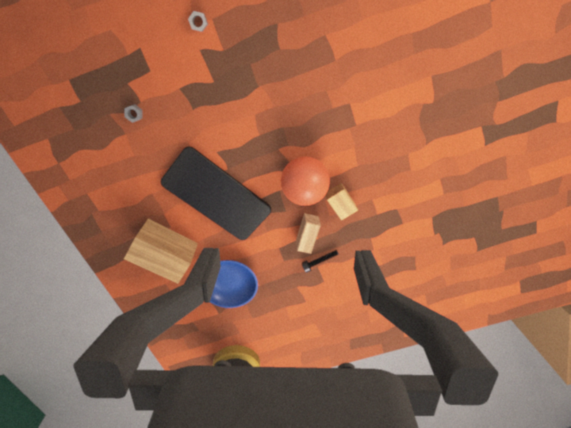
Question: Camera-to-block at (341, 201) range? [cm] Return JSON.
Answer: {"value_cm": 50.3}

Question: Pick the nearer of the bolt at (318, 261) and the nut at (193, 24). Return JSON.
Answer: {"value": "nut"}

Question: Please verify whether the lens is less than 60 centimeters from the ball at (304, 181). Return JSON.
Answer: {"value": true}

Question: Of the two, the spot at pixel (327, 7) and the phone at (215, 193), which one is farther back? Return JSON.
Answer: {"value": "phone at (215, 193)"}

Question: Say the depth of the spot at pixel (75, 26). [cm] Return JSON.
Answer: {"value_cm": 41.6}

